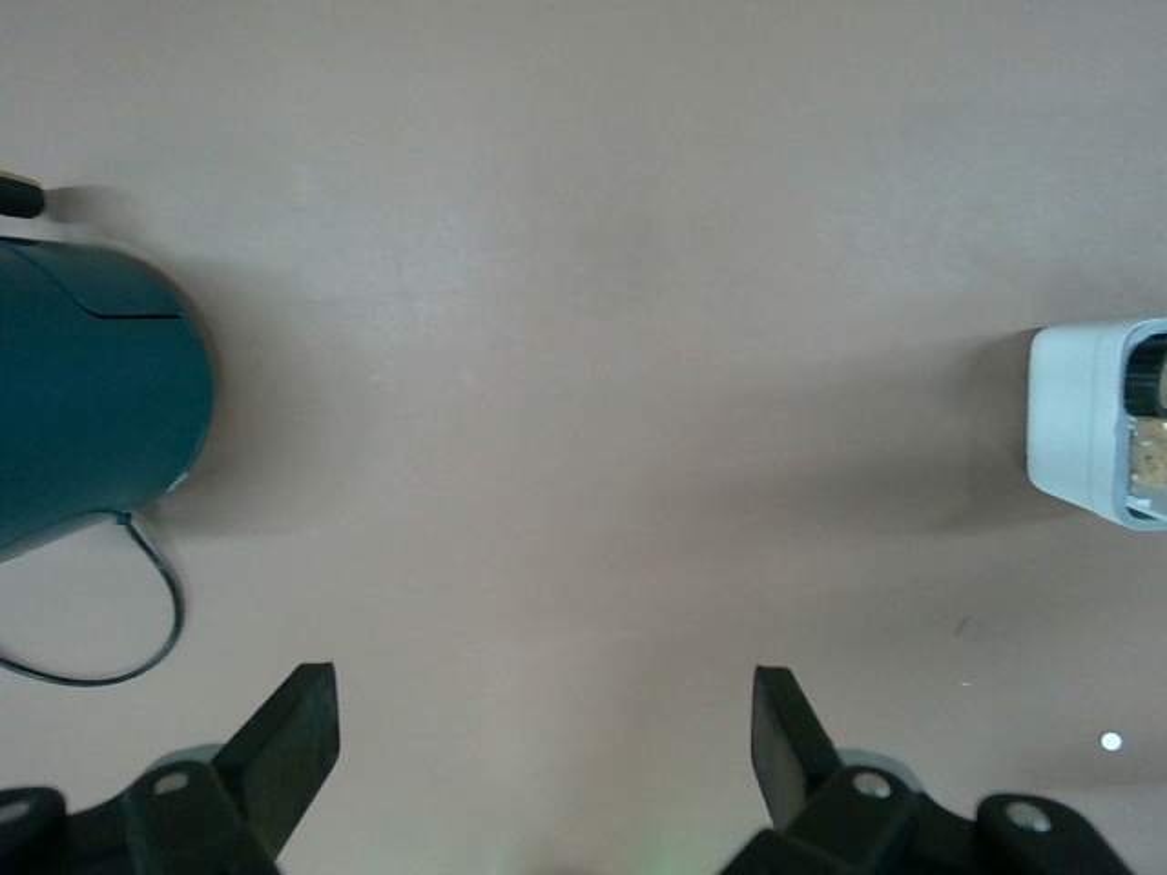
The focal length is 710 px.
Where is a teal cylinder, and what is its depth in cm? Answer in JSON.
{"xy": [106, 396], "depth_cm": 46.8}
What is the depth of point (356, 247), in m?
0.586
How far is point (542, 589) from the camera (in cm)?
63.3
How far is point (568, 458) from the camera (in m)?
0.614
